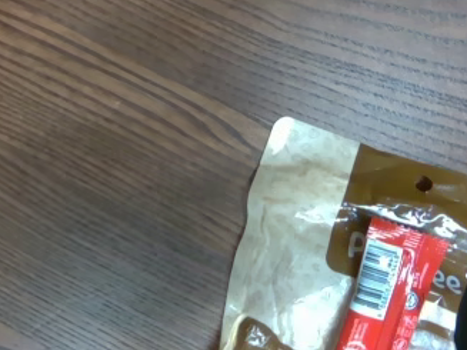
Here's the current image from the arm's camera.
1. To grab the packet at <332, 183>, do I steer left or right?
right
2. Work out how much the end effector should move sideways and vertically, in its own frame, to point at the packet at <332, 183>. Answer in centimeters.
6.6 cm to the right and 5.1 cm down
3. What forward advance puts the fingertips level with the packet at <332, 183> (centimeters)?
roughly 13.3 cm
